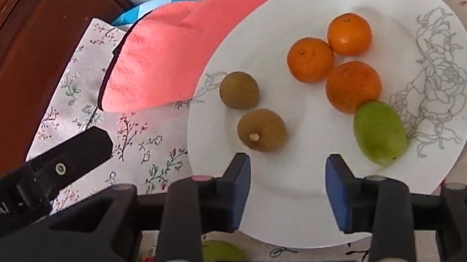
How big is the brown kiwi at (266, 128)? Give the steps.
True size ≈ 3.0 cm
Endpoints: (239, 138), (284, 123)
Apparent size = √((284 − 239)² + (138 − 123)²) = 47 px
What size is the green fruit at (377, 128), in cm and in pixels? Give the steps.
True size ≈ 3.6 cm
Endpoints: (365, 103), (394, 161)
Apparent size = √((394 − 365)² + (161 − 103)²) = 65 px
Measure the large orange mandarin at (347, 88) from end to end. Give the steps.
True size ≈ 3.3 cm
Endpoints: (329, 100), (376, 71)
Apparent size = √((376 − 329)² + (100 − 71)²) = 55 px
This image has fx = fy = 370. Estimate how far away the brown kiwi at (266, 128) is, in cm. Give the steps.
Depth = focal length × true size / apparent size = 370 × 3.0 / 47 = 23.6 cm
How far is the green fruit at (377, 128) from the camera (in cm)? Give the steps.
Depth = focal length × true size / apparent size = 370 × 3.6 / 65 = 20.5 cm
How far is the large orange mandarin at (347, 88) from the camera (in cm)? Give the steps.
Depth = focal length × true size / apparent size = 370 × 3.3 / 55 = 22.2 cm
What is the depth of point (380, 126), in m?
0.19
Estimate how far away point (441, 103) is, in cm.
19.5
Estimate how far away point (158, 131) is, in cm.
31.7
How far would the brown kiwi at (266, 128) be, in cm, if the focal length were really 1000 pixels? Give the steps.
Depth = focal length × true size / apparent size = 1000 × 3.0 / 47 = 63.8 cm
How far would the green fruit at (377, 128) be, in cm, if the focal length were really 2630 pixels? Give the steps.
Depth = focal length × true size / apparent size = 2630 × 3.6 / 65 = 145.7 cm
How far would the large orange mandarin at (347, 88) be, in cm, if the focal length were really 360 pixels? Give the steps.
Depth = focal length × true size / apparent size = 360 × 3.3 / 55 = 21.6 cm
